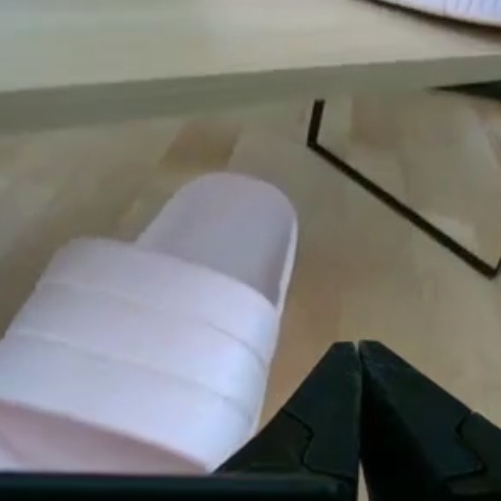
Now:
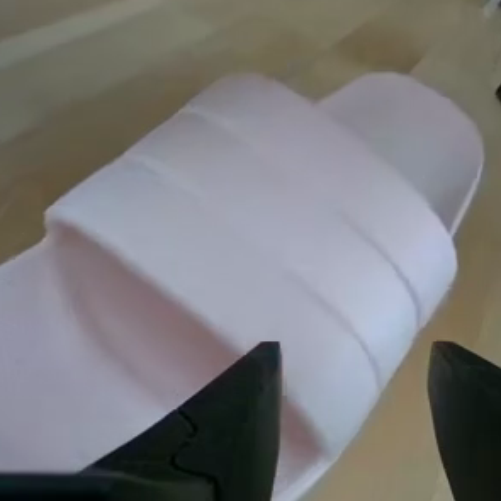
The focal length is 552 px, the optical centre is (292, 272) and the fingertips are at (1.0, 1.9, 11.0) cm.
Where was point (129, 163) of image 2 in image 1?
[18, 338]
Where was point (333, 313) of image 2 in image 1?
[193, 384]
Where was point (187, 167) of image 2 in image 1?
[60, 325]
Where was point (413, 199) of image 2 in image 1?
[230, 283]
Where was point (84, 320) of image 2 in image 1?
[16, 456]
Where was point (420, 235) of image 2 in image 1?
[242, 305]
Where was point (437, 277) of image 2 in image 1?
[264, 330]
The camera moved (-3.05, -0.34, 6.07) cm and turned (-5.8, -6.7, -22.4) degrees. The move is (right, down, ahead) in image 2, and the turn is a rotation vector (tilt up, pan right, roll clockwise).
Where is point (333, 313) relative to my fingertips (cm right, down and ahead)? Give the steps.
In image 1: (193, 384)
Lens distortion: small
With the camera's turn undone = (193, 384) rotated by (5.8, 6.7, 22.4) degrees = (234, 294)
Disparity in x = 234 - 333 = -99 px
Pixels from centre = 234 - 292 = -58 px
Depth = (focal length · move right - pixels from centre · move ahead) / disparity = (552 · (-3.05) - (-58) · 6.07) / (-99) = (-1683.6 - (-352.06)) / (-99) = -1331.54 / (-99) = 13.4 cm
Right of the camera = (x - centre x) · depth / focal length = (333 - 292) · 13.4 / 552 = 1.0 cm
Down from the camera = (y - centre y) · depth / focal length = (313 - 272) · 13.4 / 552 = 1.0 cm
Offset = (right, down, depth) - fingertips = (1.0, 1.0, 13.4) - (1.0, 1.9, 11.0) = (0.0, -0.9, 2.4) cm
Between the fingers? no
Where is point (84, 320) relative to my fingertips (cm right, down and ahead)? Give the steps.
In image 1: (16, 456)
Lens distortion: small, but there's too little parallax to triangulate reliably
Estimated depth ≈ 14.7 cm
Right of the camera = (x - centre x) · depth / focal length = (84 - 292) · 14.7 / 552 = -5.5 cm
Down from the camera = (y - centre y) · depth / focal length = (320 - 272) · 14.7 / 552 = 1.3 cm
Offset = (right, down, depth) - fingertips = (-5.5, 1.3, 14.7) - (1.0, 1.9, 11.0) = (-6.5, -0.6, 3.7) cm
Between the fingers? no
